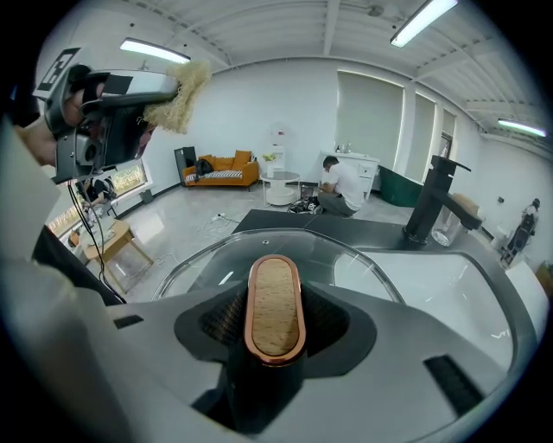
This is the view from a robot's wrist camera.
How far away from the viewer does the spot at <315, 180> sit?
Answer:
About 106.1 in
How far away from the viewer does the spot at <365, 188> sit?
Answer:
About 83.3 in
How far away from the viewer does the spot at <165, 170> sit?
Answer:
About 102.3 in
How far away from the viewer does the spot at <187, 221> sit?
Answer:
About 67.9 in
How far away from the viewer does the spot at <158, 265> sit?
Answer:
About 41.6 in
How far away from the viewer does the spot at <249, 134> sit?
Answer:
About 97.7 in
